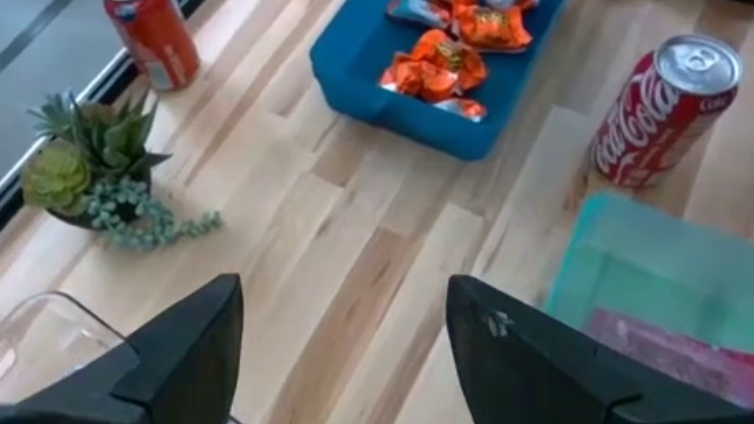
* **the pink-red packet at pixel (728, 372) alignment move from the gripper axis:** right 29.5cm, down 18.3cm
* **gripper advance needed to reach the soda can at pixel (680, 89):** 27.0cm
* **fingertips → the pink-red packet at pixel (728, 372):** 41.1cm
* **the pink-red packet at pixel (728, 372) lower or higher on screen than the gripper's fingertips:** lower
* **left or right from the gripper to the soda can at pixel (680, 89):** right
